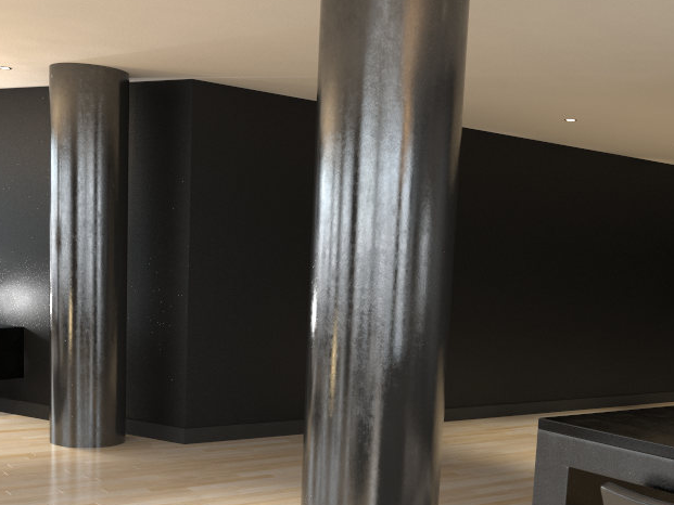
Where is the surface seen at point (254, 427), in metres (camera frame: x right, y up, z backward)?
(-0.67, -1.42, -7.72)

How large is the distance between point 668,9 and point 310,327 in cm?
235

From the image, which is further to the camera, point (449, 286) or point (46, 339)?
point (46, 339)

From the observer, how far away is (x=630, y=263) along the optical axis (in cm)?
1050

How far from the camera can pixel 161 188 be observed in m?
7.55

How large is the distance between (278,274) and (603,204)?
4.10 m

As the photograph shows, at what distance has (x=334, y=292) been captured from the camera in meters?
3.65

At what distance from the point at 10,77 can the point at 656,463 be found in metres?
6.73

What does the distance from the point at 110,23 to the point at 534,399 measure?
19.1 feet

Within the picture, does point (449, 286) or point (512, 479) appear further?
point (512, 479)

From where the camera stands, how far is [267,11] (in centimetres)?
525

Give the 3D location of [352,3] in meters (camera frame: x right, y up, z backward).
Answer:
(0.06, 0.88, -3.64)

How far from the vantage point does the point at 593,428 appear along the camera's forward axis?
101 inches

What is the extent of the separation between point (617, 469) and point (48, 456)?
5.17m

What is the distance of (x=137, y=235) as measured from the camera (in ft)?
25.2

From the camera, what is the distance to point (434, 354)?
12.3ft

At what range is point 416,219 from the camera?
143 inches

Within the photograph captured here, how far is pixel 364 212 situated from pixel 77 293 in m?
4.03

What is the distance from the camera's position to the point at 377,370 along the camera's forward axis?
141 inches

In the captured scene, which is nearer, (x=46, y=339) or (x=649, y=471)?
(x=649, y=471)

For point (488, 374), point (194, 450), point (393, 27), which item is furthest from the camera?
point (488, 374)

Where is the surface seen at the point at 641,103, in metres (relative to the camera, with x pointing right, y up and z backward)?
(2.25, 1.09, -7.18)

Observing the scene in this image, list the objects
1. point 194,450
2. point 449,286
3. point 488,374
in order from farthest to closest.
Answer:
point 488,374 → point 194,450 → point 449,286
